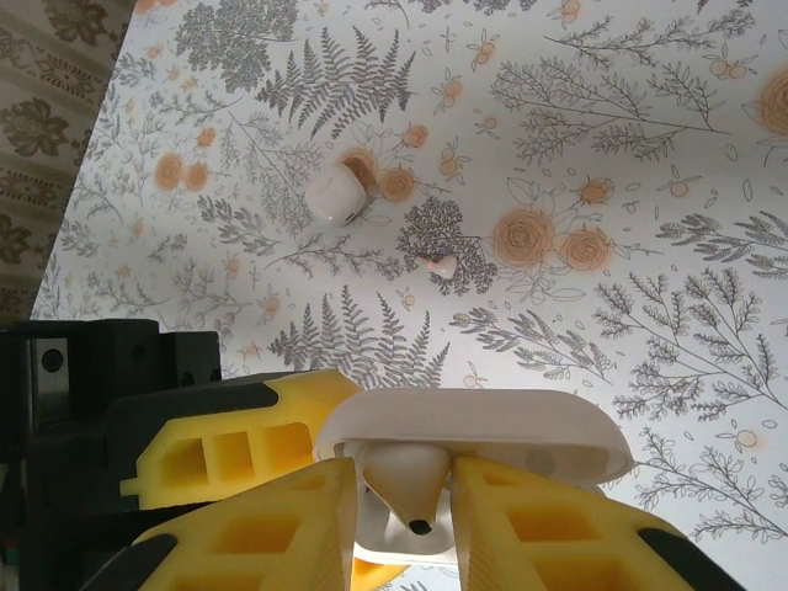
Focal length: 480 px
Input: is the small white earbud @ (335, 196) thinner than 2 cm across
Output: no
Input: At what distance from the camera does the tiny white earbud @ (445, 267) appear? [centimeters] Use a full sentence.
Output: The camera is separated from the tiny white earbud @ (445, 267) by 34.4 cm.
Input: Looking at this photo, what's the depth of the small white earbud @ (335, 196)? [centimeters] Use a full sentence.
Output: Relative to the camera, the small white earbud @ (335, 196) sits at a depth of 36.9 cm.
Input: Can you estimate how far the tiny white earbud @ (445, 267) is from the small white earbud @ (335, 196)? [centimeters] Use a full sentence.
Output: A straight line from the small white earbud @ (335, 196) to the tiny white earbud @ (445, 267) would be 10.2 cm long.
